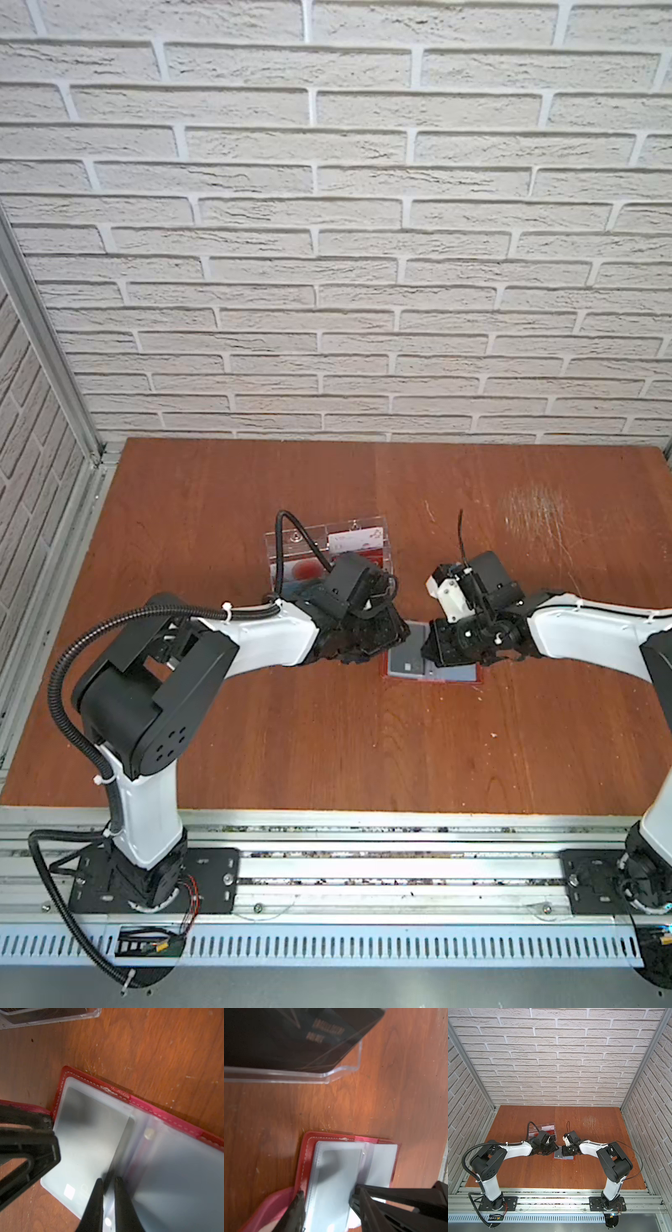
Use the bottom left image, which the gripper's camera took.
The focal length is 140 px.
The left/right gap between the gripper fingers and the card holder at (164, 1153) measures 1.3 in right.
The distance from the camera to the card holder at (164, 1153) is 3.1 in.
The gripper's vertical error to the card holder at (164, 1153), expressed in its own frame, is 1.2 in up.
